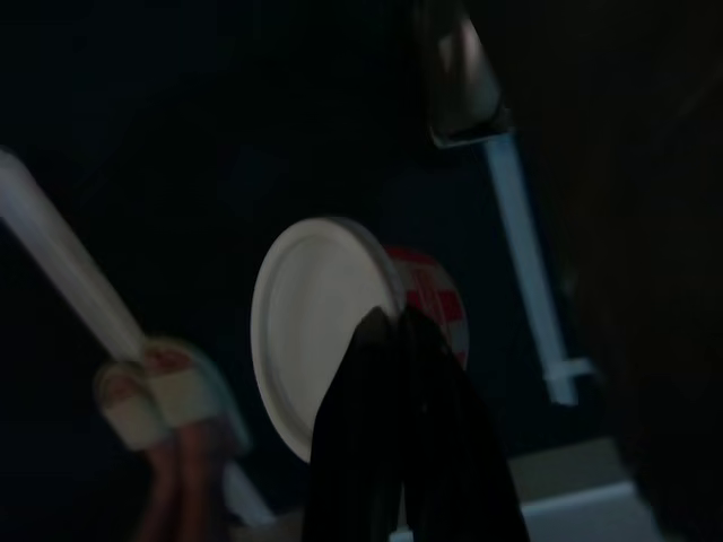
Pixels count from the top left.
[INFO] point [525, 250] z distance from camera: 49.3 cm
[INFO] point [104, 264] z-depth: 54.4 cm
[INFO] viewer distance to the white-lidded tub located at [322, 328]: 14.5 cm
